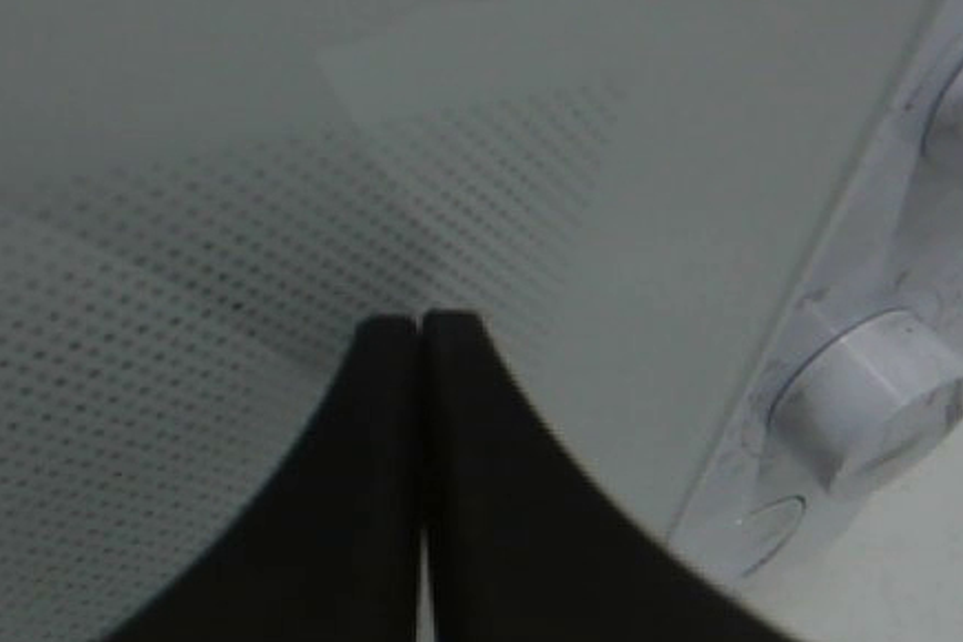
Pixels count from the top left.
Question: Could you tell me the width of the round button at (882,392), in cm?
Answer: 3.4 centimetres

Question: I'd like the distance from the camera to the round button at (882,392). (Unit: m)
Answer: Maybe 0.201 metres.

